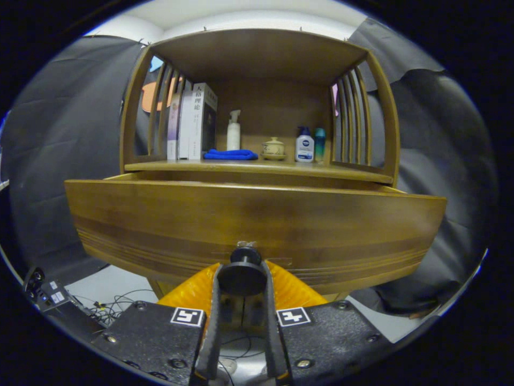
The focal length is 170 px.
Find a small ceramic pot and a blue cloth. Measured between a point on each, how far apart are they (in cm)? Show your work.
Small ceramic pot: at (273, 146), depth ≈ 50.2 cm
Blue cloth: at (232, 154), depth ≈ 45.9 cm
Difference in the image plane ≈ 12.7 cm
Depth difference = 50.2 - 45.9 = 4.3 cm
Distance = √(difference in the image plane² + depth difference²) = √(12.7² + 4.3²) = 13.4 cm
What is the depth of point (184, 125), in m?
0.42
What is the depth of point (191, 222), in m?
0.15
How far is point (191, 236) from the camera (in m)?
0.15
